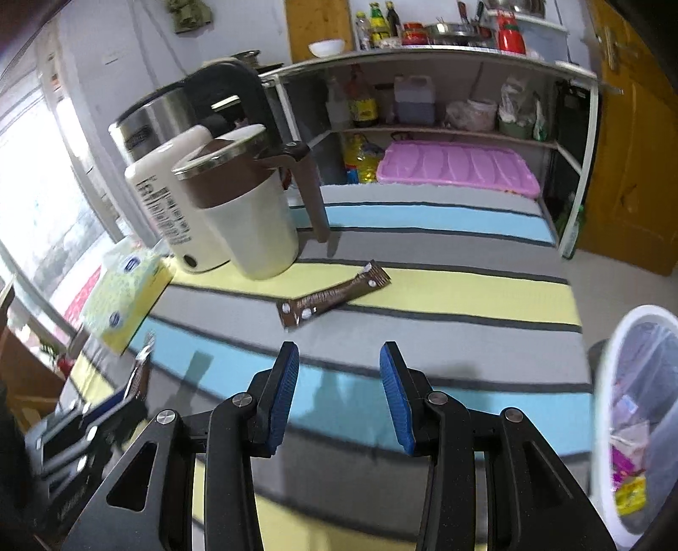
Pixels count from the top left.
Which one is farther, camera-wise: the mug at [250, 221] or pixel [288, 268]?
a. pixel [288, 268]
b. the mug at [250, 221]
a

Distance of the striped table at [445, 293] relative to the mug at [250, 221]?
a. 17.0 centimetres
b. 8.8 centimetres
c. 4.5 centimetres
a

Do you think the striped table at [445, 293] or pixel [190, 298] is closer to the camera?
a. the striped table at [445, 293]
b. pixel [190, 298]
a

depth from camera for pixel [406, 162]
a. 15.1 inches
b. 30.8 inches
b

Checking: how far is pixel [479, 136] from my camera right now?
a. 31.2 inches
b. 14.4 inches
a

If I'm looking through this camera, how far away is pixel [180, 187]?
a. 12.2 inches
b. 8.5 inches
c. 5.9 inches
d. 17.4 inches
b

